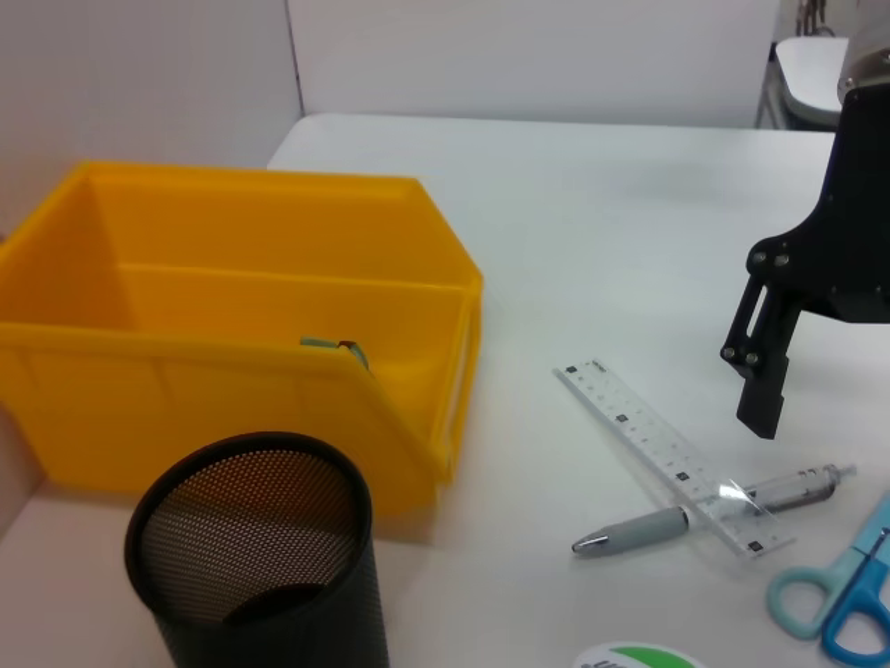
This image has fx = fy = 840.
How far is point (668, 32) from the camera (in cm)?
69.3
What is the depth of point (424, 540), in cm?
40.7
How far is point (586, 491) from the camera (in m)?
0.427
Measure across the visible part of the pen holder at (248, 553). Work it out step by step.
Physical span ≈ 8.1 cm
Edges: (125, 550), (371, 550)
Apparent span = 371 − 125 = 246 px
